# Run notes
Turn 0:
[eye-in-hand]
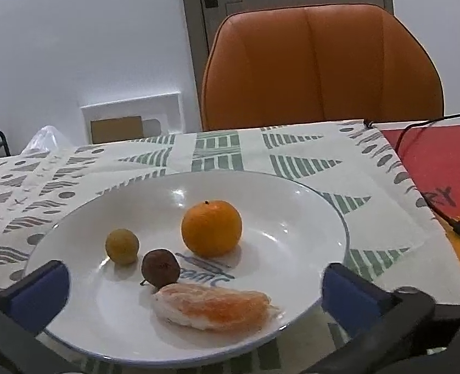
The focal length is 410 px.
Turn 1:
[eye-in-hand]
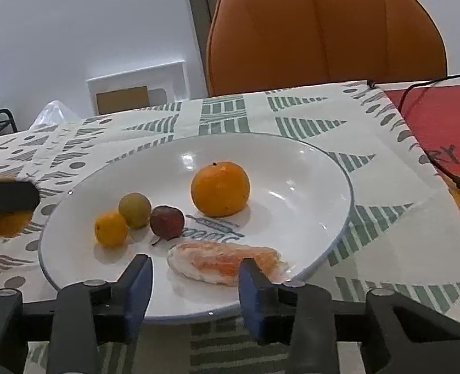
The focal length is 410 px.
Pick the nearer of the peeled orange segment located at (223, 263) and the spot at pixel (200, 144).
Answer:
the peeled orange segment located at (223, 263)
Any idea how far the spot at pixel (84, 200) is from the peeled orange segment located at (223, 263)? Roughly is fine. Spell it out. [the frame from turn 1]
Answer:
thirteen centimetres
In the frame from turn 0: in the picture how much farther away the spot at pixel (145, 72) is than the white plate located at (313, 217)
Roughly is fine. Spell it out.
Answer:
one hundred forty-three centimetres
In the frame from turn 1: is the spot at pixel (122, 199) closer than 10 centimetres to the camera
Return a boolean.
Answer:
false
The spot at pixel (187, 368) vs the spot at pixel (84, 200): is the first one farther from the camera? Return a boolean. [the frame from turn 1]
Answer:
false
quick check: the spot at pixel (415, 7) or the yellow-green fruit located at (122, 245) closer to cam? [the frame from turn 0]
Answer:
the yellow-green fruit located at (122, 245)
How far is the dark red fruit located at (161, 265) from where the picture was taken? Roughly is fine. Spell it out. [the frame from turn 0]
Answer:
twenty-six centimetres
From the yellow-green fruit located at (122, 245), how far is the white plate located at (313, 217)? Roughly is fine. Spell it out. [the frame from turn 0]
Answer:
fourteen centimetres
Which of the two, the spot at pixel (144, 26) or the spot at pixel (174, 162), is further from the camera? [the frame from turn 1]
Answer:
the spot at pixel (144, 26)
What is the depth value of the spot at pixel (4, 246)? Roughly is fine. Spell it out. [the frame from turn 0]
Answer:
thirty-three centimetres
